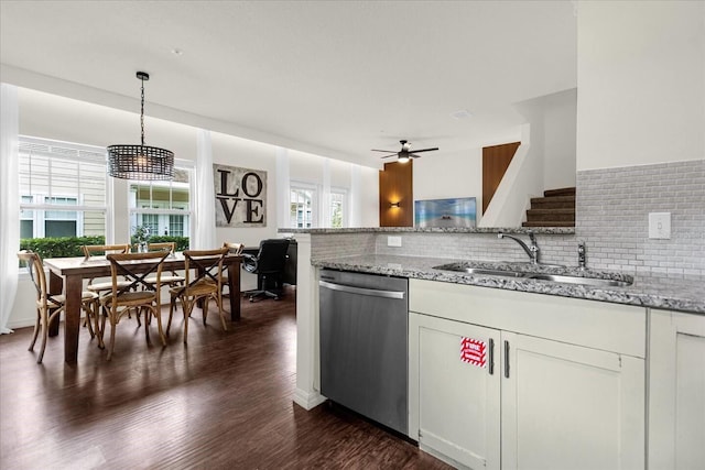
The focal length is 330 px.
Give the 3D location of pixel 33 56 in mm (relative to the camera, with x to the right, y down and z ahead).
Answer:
(-3078, -1722, 3215)

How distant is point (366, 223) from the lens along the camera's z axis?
333 inches

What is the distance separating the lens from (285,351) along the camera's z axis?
120 inches

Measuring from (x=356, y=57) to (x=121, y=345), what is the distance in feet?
11.6

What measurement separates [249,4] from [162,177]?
2.01m

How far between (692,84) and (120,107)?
523cm

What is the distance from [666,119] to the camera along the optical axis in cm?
151

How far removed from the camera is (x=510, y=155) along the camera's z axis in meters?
6.75

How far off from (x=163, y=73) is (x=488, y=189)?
6058 millimetres

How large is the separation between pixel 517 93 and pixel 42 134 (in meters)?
5.67

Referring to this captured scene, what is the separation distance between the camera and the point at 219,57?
10.4 feet

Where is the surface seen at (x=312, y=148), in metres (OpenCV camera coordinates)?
(-0.82, -1.77, 6.78)

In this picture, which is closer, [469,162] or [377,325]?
[377,325]

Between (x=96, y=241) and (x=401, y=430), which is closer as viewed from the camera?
(x=401, y=430)

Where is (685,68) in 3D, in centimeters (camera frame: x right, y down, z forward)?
(147, -73, 147)

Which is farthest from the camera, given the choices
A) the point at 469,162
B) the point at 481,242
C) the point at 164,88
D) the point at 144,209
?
the point at 469,162

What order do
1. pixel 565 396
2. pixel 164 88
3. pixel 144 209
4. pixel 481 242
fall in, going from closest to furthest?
pixel 565 396, pixel 481 242, pixel 164 88, pixel 144 209

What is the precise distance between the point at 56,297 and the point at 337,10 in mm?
3458

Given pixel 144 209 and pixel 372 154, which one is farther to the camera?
pixel 372 154

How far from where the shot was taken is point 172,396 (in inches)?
86.9

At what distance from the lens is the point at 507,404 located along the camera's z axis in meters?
1.36

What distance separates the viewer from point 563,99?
191 inches

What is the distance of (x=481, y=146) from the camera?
7.02 meters
